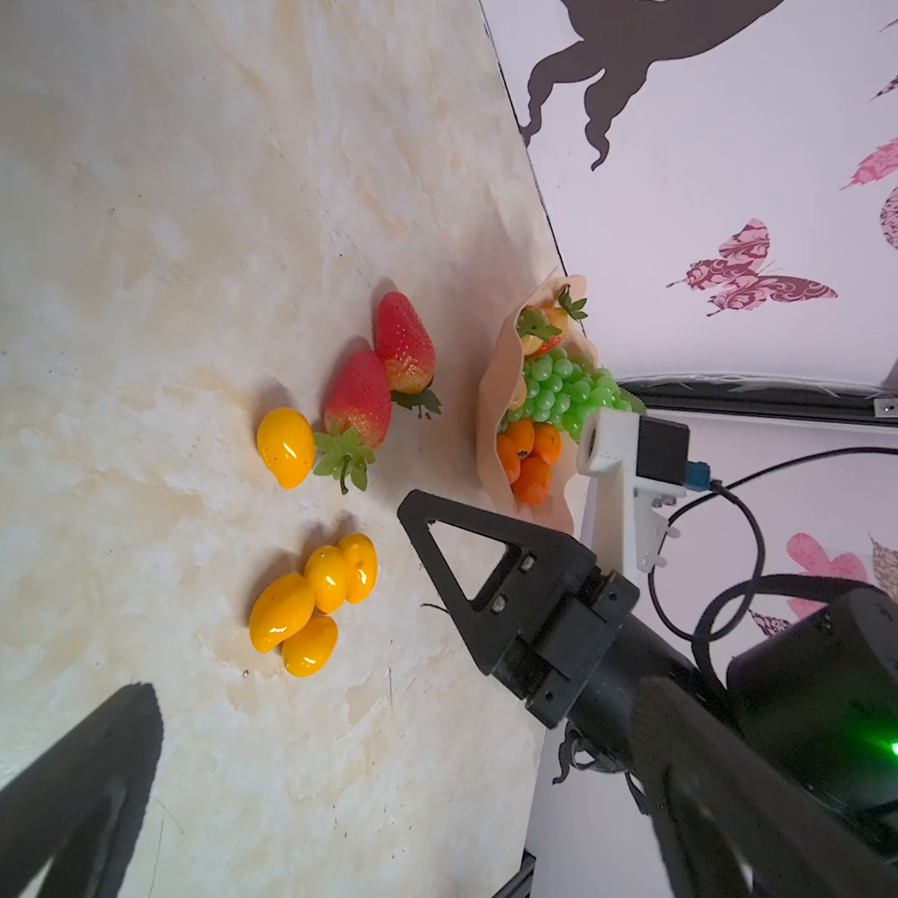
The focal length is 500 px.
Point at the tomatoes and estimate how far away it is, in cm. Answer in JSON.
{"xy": [281, 615], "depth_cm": 24.4}
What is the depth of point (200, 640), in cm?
22.8
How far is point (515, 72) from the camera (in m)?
0.48
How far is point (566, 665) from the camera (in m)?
0.20
